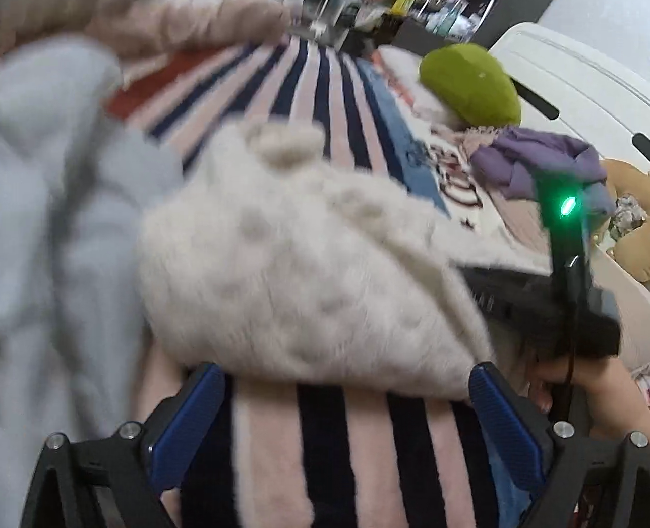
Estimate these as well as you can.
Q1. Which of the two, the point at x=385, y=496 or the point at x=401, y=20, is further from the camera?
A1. The point at x=401, y=20.

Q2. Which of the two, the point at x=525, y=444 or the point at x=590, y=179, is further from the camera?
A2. The point at x=590, y=179.

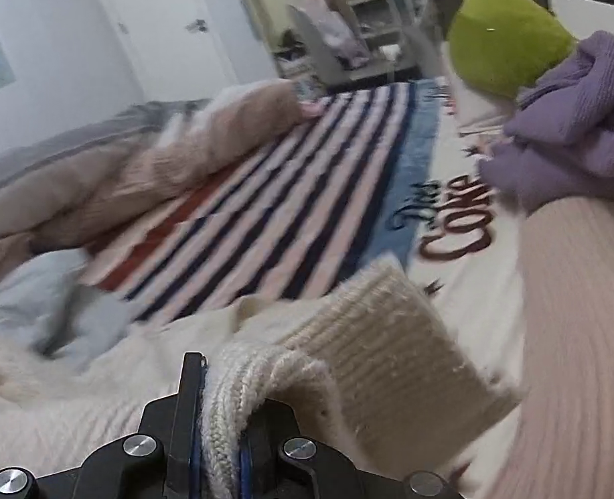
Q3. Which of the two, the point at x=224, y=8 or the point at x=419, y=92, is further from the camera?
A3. The point at x=224, y=8.

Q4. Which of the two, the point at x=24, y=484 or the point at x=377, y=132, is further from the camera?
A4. The point at x=377, y=132.

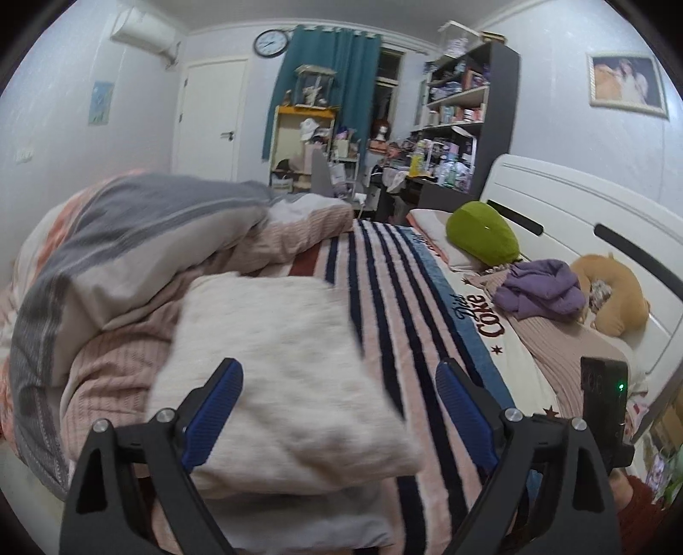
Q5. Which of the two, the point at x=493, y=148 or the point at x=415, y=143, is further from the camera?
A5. The point at x=415, y=143.

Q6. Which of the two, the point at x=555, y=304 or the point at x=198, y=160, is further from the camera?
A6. The point at x=198, y=160.

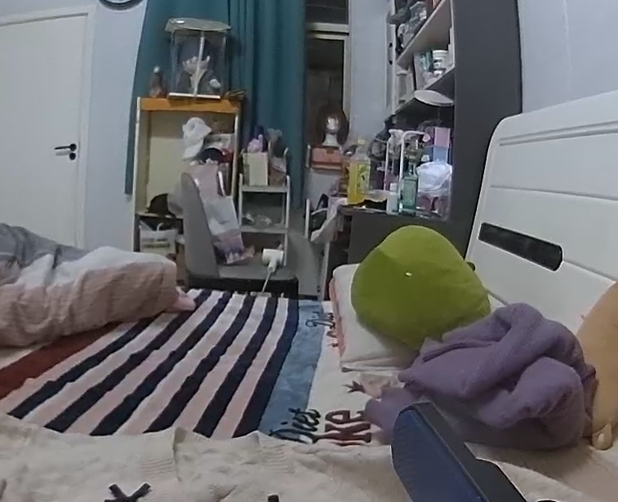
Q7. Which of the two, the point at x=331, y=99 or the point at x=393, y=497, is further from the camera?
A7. The point at x=331, y=99.

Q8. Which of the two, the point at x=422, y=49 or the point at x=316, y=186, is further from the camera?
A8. The point at x=316, y=186.

